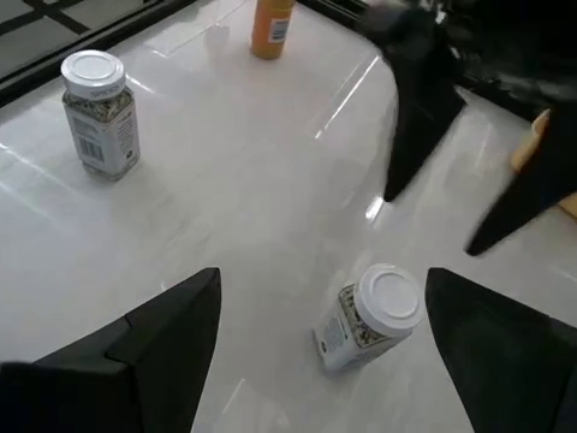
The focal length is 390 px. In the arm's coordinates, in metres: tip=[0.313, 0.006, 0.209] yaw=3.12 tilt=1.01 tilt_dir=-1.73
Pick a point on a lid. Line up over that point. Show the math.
Lid: at (90, 67)
Where the gripper would land: (242, 426)
Error right in the picture ≈ -0.147 m
Error up in the picture ≈ 0.219 m
Picture right, in the arm's axes = (cos(yaw), sin(yaw)) = (cos(3.12), sin(3.12)) = (-1.000, 0.022)
Picture up, in the arm's axes = (-sin(yaw), cos(yaw)) = (-0.022, -1.000)
Move = error right * picture right + error up * picture up = -0.147 * (-1.000, 0.022) + 0.219 * (-0.022, -1.000) = (0.142, -0.222) m
Goal = tip + move = (0.313, 0.006) + (0.142, -0.222) = (0.455, -0.216) m
Length of the move = sqrt(0.142^2 + (-0.222)^2) = 0.264 m
Lined up before moving (within 0.02 m)? 0.264 >= 0.02, so no
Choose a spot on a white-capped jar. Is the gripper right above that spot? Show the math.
White-capped jar: at (99, 100)
Where the gripper would land: (242, 426)
Error right in the picture ≈ -0.138 m
Error up in the picture ≈ 0.201 m
Picture right, in the arm's axes = (cos(yaw), sin(yaw)) = (cos(3.12), sin(3.12)) = (-1.000, 0.022)
Picture up, in the arm's axes = (-sin(yaw), cos(yaw)) = (-0.022, -1.000)
Move = error right * picture right + error up * picture up = -0.138 * (-1.000, 0.022) + 0.201 * (-0.022, -1.000) = (0.134, -0.204) m
Goal = tip + move = (0.313, 0.006) + (0.134, -0.204) = (0.447, -0.198) m
Length of the move = sqrt(0.134^2 + (-0.204)^2) = 0.244 m
Lined up (within 0.02 m)? 0.244 >= 0.02, so no
